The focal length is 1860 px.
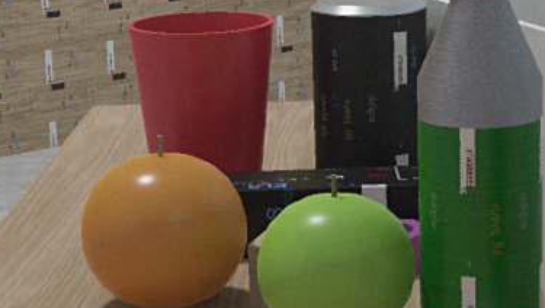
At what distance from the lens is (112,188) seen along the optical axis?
88.7 cm

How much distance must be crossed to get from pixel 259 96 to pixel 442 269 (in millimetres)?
254

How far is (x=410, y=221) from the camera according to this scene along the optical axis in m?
0.978

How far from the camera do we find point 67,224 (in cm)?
107.5

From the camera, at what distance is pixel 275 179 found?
3.298 feet

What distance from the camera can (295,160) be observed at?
1.213 meters

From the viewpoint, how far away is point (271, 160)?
1.215m

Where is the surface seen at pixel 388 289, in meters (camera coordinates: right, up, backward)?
(0.052, -0.060, -0.827)

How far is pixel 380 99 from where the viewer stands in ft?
3.434

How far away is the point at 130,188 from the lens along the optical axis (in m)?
0.881

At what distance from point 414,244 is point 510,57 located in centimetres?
17.0

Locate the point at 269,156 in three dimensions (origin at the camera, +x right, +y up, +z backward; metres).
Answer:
(-0.002, -0.001, -1.228)

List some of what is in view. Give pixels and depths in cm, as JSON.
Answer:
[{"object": "cup", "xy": [205, 84], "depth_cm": 103.2}, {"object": "can", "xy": [366, 77], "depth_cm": 104.4}]

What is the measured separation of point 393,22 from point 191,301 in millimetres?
230
